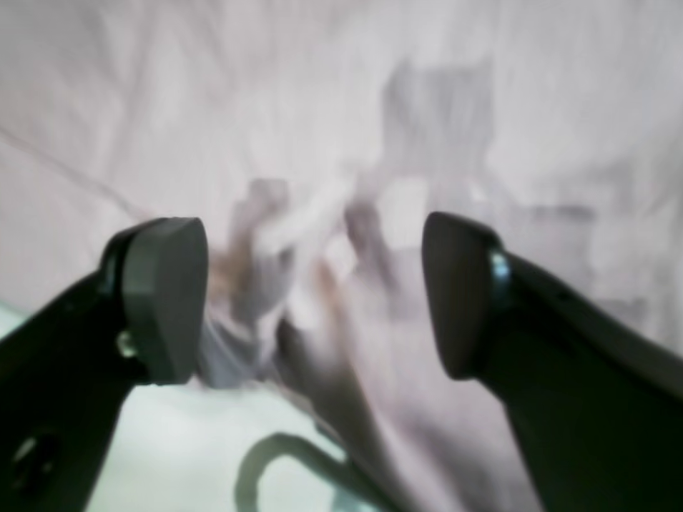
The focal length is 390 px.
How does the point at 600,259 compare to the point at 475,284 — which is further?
the point at 600,259

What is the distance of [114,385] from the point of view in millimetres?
75

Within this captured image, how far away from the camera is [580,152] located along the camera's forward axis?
15.6 centimetres

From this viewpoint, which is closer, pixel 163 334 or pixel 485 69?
pixel 163 334

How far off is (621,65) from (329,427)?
0.178 metres

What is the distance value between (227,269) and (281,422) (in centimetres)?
6.7

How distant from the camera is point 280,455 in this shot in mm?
159

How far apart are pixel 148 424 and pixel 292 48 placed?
16.7cm

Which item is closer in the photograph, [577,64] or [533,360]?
[533,360]

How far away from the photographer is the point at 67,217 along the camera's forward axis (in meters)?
0.158

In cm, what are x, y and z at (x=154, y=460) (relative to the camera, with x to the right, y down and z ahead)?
(-8.0, 8.7, 16.0)

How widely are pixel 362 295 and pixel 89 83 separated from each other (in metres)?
0.144

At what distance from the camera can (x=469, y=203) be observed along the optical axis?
0.156 meters

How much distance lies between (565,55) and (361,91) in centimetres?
7.7

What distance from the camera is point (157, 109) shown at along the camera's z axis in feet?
0.513

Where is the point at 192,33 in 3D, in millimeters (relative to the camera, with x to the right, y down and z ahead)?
(-61, -90, 154)

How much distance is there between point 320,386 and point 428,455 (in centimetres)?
5.0

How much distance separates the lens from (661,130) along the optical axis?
0.155 meters

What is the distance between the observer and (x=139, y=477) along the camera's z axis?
0.161 m

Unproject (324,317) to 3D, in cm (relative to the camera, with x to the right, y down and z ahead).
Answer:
(-0.7, 2.4, 15.4)

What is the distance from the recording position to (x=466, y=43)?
0.154m
